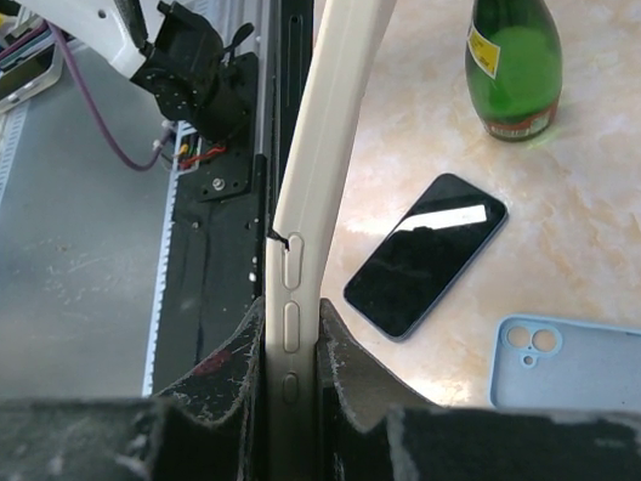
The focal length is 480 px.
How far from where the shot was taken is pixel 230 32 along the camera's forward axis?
63.8cm

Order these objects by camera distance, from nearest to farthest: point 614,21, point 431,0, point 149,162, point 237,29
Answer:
point 614,21
point 431,0
point 149,162
point 237,29

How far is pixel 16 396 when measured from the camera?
0.549 meters

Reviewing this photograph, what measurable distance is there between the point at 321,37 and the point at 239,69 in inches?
20.81

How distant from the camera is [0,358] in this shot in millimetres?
586

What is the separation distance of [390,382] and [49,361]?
1.913 feet

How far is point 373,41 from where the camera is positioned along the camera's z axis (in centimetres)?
9.9

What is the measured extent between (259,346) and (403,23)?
500mm

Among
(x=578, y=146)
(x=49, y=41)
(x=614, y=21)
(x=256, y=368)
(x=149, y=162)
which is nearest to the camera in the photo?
(x=256, y=368)

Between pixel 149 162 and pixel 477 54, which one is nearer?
pixel 477 54

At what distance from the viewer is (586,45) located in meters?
0.421

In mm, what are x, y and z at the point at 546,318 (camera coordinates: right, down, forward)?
(165, 57, 349)

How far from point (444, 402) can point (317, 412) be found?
0.286 metres

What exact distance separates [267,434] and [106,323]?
0.488 m

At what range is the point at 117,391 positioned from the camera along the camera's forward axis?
49.1 centimetres

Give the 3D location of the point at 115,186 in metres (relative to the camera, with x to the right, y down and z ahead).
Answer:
(-0.269, -0.071, 0.617)

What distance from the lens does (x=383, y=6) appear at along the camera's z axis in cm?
10.0

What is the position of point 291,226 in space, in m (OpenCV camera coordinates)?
(-0.006, -0.003, 0.100)

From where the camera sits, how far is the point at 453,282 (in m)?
0.390

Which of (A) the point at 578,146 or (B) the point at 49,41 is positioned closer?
(A) the point at 578,146

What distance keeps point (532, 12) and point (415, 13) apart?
0.756 ft

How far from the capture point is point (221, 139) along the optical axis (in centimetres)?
54.6

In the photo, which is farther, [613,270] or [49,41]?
[49,41]
